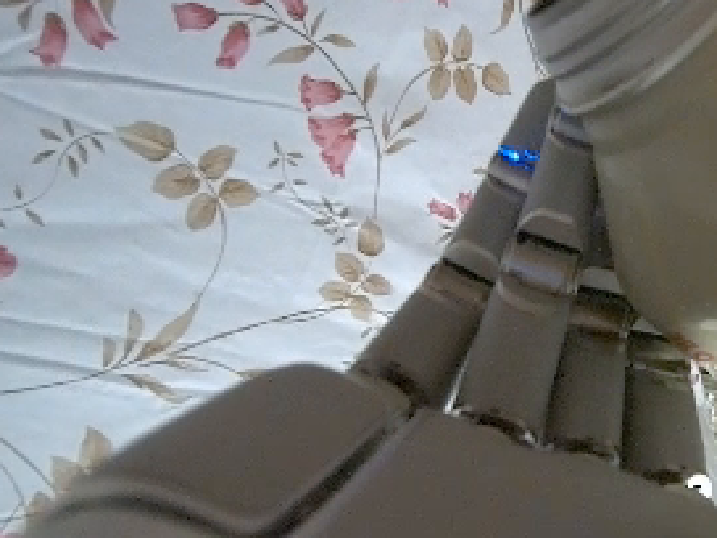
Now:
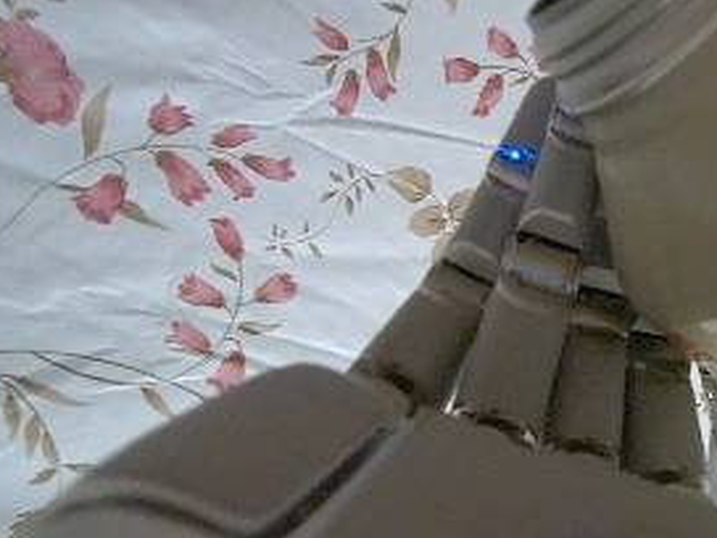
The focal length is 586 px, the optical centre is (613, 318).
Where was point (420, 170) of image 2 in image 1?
[160, 125]
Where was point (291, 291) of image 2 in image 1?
[9, 265]
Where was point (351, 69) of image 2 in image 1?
[52, 12]
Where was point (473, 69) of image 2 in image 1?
[209, 16]
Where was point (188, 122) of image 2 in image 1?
out of view
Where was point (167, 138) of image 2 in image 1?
out of view
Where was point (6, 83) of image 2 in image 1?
out of view
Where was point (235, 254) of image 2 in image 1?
out of view
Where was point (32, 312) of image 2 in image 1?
out of view
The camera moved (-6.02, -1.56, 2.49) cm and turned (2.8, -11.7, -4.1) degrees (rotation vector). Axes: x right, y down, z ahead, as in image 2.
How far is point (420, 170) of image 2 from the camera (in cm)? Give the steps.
In image 1: (160, 125)
Lens distortion: small, but non-square pixels can throw off triangulation
Estimated depth ≈ 36.3 cm
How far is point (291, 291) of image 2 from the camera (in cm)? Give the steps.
In image 1: (9, 265)
Lens distortion: small
With the camera's turn undone = (9, 265) rotated by (-2.8, 11.7, 4.1) degrees = (220, 268)
Parallax in x = 220 − 291 = -71 px
Pixels from centre = 220 − 613 = -393 px
Depth = (focal length × move right − pixels from centre × move ahead) / parallax = (586 × (-6.02) − (-393) × 2.49) / (-71) = (-3527.72 − (-978.57)) / (-71) = -2549.15 / (-71) = 35.9 cm
